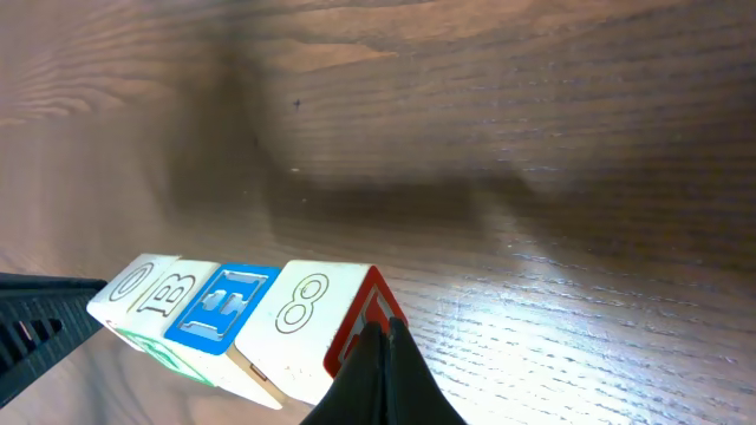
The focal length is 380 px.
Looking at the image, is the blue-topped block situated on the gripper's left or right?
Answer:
left
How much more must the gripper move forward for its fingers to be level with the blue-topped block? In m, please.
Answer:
0.013
